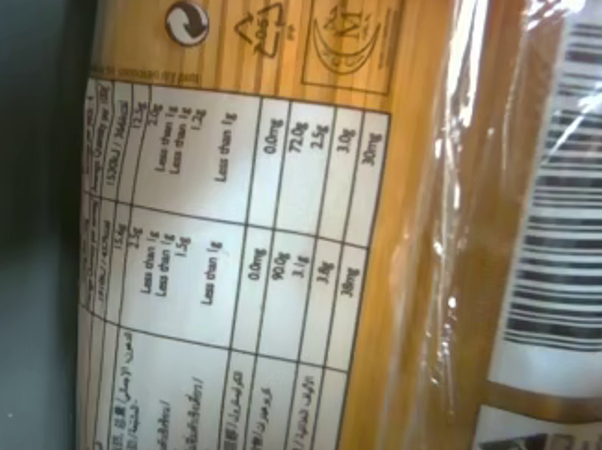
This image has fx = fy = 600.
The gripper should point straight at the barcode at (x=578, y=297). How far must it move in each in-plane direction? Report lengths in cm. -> 3.8 right, 3.5 up
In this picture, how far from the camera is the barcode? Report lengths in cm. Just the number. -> 6.6
